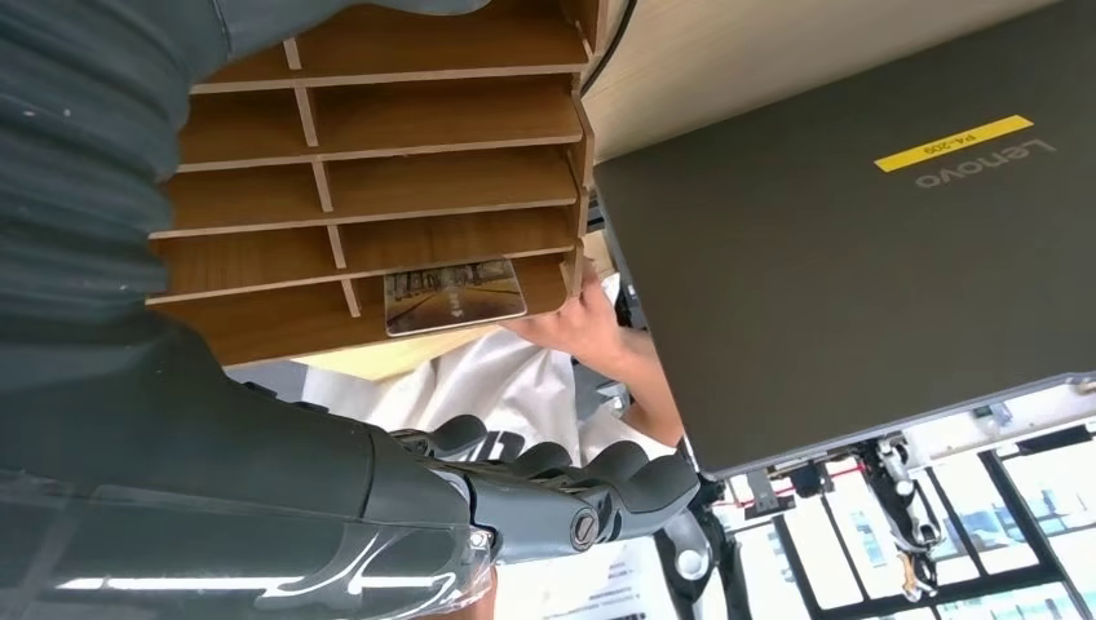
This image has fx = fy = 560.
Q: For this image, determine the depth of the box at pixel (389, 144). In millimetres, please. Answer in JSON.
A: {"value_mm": 200}
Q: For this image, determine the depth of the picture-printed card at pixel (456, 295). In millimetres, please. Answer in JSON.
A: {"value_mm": 227}
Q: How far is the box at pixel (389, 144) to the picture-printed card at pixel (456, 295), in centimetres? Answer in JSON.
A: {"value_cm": 6}
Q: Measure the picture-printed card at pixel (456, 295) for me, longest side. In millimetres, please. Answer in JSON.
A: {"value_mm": 56}
